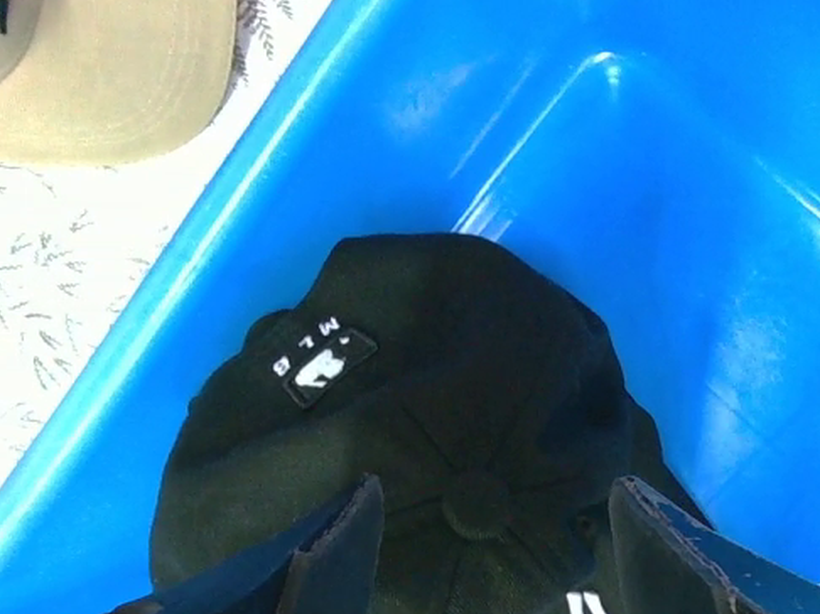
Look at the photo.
### Rotating the image by a full turn, which half holds the tan cap at column 97, row 76, right or left?
[A] right [B] left
B

### Nudging the tan cap at column 97, row 76 so it sits further from the image's vertical centre line means moving it which way, left or right?
[A] right [B] left
B

### Scanning upward from the bottom edge of the image, which of the tan cap at column 97, row 76 or the black cap at column 437, row 370 do you hit first?
[A] the tan cap [B] the black cap
B

### If an editor dragged the two together until they overlapped, respecting occlusion by depth, which of the black cap at column 437, row 370 or the tan cap at column 97, row 76 would stay fully visible?
[A] the black cap [B] the tan cap
A

